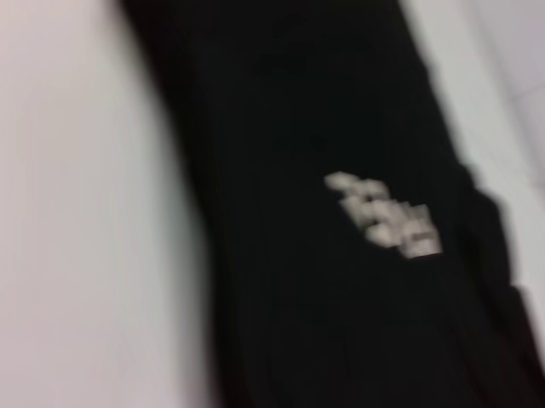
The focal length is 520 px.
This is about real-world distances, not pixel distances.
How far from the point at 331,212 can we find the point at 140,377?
194 mm

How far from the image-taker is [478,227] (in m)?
0.592

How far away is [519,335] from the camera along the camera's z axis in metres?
0.559

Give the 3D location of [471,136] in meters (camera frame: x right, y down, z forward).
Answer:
(0.296, -0.103, 0.757)

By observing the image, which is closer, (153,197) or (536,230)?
(153,197)

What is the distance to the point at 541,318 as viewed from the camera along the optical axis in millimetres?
669

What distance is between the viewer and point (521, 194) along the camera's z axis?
0.874 metres

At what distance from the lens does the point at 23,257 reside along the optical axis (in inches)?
7.45

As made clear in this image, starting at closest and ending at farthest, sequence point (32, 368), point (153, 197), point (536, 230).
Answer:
point (32, 368) < point (153, 197) < point (536, 230)

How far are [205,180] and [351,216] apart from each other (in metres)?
0.143

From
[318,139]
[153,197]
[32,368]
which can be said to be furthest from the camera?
[318,139]

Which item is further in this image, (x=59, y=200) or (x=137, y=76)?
(x=137, y=76)

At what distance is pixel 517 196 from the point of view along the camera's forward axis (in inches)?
32.90

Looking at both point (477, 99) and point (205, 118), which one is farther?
point (477, 99)

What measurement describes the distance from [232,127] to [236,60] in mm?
60

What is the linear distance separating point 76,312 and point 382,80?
1.439 feet

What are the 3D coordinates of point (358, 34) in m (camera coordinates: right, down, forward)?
(0.096, -0.181, 0.546)

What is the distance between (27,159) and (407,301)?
29.3 centimetres

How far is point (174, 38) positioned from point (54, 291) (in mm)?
174

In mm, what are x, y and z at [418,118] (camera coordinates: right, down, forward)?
(172, -101, 590)

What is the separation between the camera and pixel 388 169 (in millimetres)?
470

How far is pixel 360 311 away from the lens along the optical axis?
0.341 meters

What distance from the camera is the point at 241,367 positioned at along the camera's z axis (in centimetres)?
24.7
